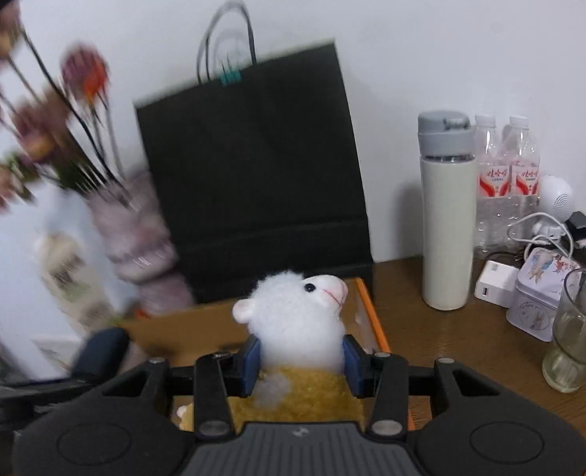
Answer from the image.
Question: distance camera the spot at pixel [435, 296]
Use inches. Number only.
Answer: 13.1

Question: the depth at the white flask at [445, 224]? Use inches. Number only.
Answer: 11.3

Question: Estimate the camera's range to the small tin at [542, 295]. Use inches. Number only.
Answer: 9.0

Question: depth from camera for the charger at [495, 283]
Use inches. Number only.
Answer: 12.2

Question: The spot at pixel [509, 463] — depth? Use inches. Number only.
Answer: 1.2

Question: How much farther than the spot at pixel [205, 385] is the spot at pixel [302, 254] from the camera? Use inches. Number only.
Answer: 11.4

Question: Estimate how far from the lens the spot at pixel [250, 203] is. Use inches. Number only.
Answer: 13.4

